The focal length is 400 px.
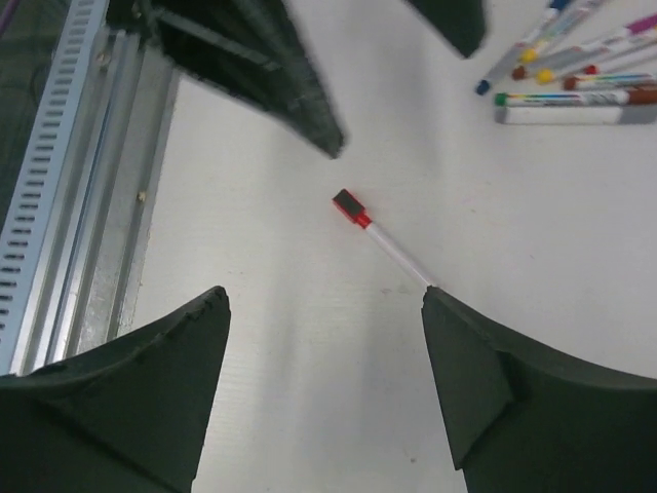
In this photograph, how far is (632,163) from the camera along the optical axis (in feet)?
1.003

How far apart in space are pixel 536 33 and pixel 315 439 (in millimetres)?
363

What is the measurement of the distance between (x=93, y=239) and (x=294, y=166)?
17.3 centimetres

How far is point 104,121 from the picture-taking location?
1.139ft

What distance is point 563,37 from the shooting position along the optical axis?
0.333 meters

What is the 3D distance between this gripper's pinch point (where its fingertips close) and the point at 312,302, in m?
0.148

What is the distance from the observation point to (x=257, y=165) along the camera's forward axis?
0.325 meters

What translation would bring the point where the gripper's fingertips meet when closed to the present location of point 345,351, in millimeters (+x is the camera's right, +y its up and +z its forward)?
(12, -55, 136)

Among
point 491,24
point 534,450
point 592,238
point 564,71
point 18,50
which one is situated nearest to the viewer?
point 534,450

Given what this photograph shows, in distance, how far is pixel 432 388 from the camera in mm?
275

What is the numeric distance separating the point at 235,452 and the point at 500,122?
0.318 metres

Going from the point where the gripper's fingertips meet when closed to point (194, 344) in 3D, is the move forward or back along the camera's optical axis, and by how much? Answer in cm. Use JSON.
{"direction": "back", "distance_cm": 3.8}

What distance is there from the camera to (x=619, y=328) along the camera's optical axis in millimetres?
277

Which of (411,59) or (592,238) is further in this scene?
(411,59)

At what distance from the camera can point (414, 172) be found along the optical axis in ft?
1.034

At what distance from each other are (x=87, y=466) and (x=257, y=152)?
28.7cm

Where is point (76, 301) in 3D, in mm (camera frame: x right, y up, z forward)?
(-197, -40, 308)

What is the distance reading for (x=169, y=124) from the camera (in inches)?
13.45

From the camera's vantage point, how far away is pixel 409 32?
0.348m

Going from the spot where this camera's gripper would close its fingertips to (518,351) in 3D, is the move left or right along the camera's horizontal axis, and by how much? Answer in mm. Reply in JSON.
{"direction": "right", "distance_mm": 43}

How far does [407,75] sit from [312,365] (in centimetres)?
24.8

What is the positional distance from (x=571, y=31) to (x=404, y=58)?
0.141 meters

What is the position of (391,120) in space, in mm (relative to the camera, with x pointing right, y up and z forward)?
(51, 106, 328)

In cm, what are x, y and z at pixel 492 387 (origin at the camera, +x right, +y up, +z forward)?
(3.6, -3.1, 8.8)

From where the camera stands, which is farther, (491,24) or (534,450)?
(491,24)

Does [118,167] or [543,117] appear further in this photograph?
[118,167]

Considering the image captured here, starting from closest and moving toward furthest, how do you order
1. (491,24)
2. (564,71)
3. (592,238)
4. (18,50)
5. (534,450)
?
(534,450) → (592,238) → (564,71) → (491,24) → (18,50)
